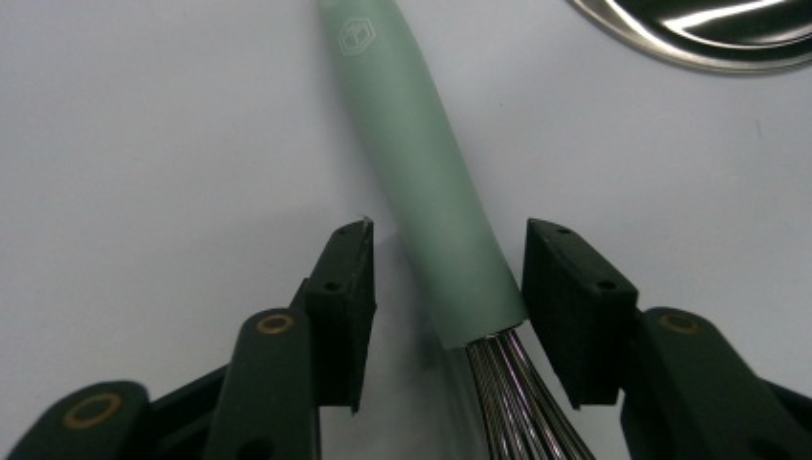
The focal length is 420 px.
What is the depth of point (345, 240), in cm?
8.9
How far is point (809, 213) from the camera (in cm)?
13.6
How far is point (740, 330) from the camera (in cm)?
12.7
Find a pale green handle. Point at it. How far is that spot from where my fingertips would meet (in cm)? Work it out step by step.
Where the fingertips would meet: pixel (441, 257), depth: about 11.4 cm
Pale green handle: pixel (466, 280), depth: about 10.0 cm
Forward = object depth - fingertip depth = 10.0 - 11.4 = -1.4 cm
Right of the fingertips: about 0.5 cm
Down from the fingertips: about 0.5 cm
Straight-line distance = sqrt(forward^2 + right^2 + down^2) = sqrt((-1.4)^2 + 0.5^2 + 0.5^2) = 1.6 cm
